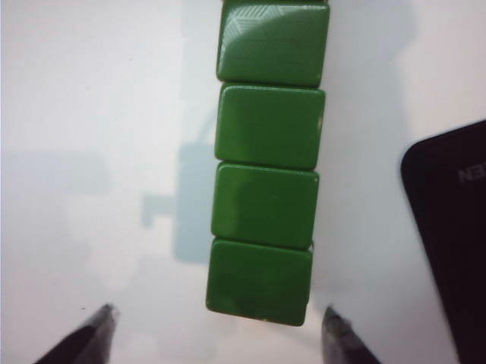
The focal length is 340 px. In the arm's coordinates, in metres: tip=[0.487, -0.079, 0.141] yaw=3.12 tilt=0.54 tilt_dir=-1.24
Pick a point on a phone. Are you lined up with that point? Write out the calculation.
Phone: at (444, 166)
Spot straight below the gripper: (252, 272)
Gap right in the image: about 0.087 m
Gap up in the image: about 0.049 m
Image right, in the arm's axes = (cos(yaw), sin(yaw)) = (cos(3.12), sin(3.12)) = (-1.000, 0.022)
Image up, in the arm's axes = (-sin(yaw), cos(yaw)) = (-0.022, -1.000)
Move = gap right * image right + gap up * image up = 0.087 * (-1.000, 0.022) + 0.049 * (-0.022, -1.000) = (-0.088, -0.047) m
Target = tip + move = (0.487, -0.079) + (-0.088, -0.047) = (0.399, -0.126) m
Distance to move = sqrt((-0.088)^2 + (-0.047)^2) = 0.100 m
Lined up (within 0.02 m)? 0.100 >= 0.02, so no
